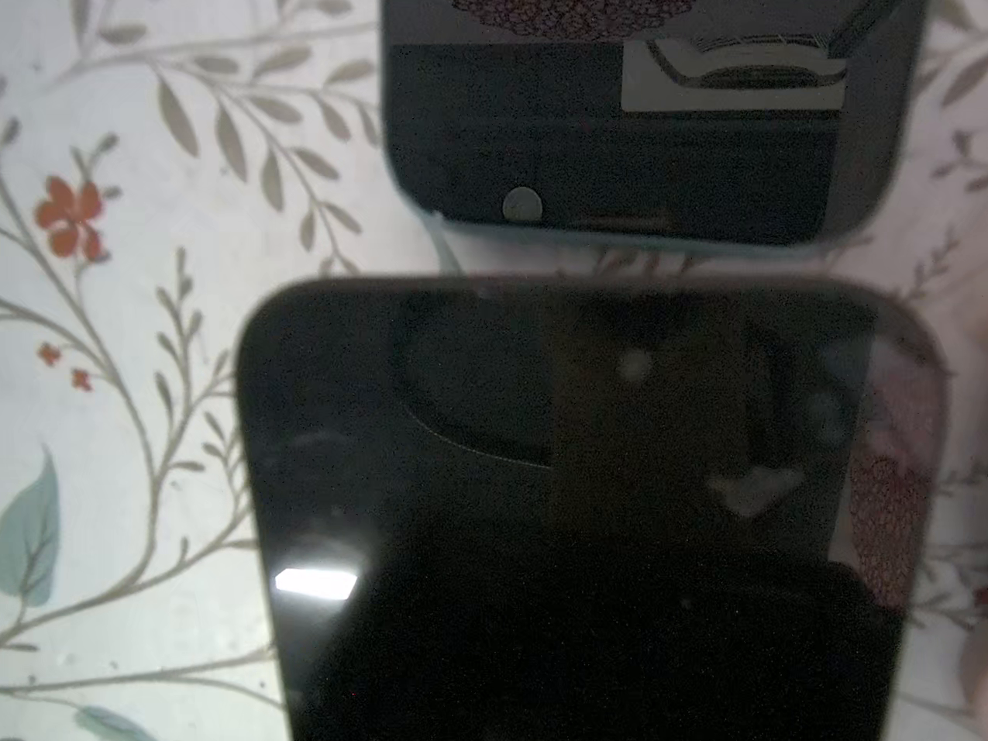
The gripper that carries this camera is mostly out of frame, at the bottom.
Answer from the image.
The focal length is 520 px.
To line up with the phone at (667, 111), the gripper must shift right.
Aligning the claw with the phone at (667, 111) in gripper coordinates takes 1.5 cm to the right and 9.2 cm up.
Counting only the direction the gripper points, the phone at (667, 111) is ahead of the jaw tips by 1.9 cm.
